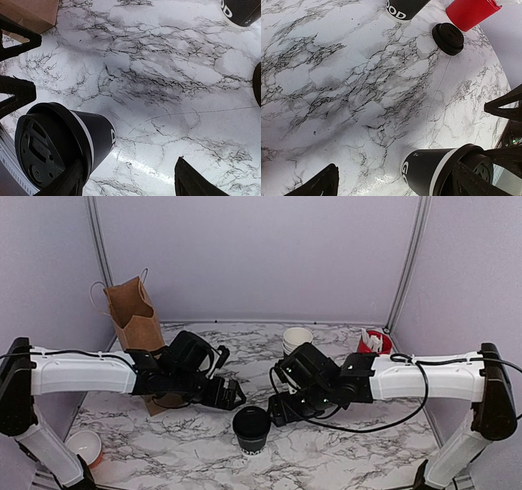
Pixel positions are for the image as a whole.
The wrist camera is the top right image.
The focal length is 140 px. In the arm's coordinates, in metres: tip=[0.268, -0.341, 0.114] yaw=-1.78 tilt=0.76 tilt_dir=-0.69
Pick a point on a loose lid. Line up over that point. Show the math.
Loose lid: at (448, 39)
Going straight down, the gripper lands at: (366, 152)
Offset right in the picture ≈ 0.167 m
Offset up in the picture ≈ 0.228 m
Picture right, in the arm's axes = (cos(yaw), sin(yaw)) = (cos(-1.78), sin(-1.78)) = (-0.208, -0.978)
Picture up, in the arm's axes = (-sin(yaw), cos(yaw)) = (0.978, -0.208)
Move = offset right · picture right + offset up · picture up = 0.167 · (-0.208, -0.978) + 0.228 · (0.978, -0.208) = (0.188, -0.211) m
Target = tip + move = (0.268, -0.341) + (0.188, -0.211) = (0.456, -0.552) m
Distance to move = √(0.188² + (-0.211)²) = 0.283 m
Lined up before moving (within 0.02 m)? 0.283 ≥ 0.02, so no
